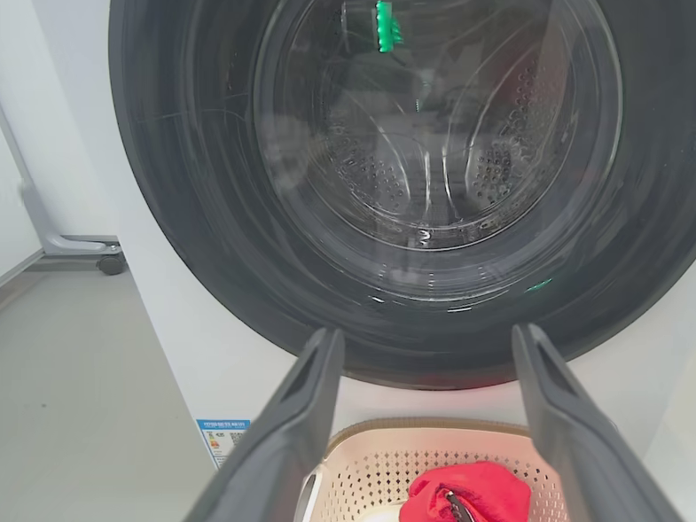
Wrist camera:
The distance between the lens and the surface at (216, 73) is 34.5 cm.
The range offset of the surface at (8, 65) beyond the surface at (384, 11) is 60.5 cm.
Between the surface at (425, 375) and the surface at (612, 466), the one more in the foreground is the surface at (612, 466).
Seen from the camera, of the surface at (450, 57) and the surface at (593, 510) the further one is the surface at (450, 57).
